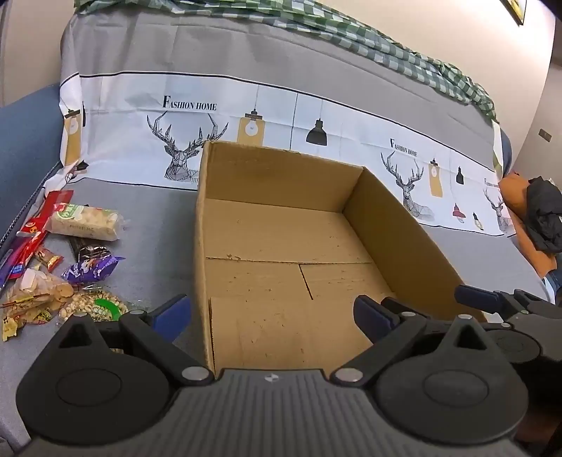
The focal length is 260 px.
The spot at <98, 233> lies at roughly 0.292 meters from the camera.
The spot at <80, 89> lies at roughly 0.375 meters from the camera.
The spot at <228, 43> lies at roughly 0.477 meters from the camera.
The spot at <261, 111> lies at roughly 0.565 meters from the camera.
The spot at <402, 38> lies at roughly 0.650 meters from the camera.
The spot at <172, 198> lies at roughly 0.441 meters from the camera.
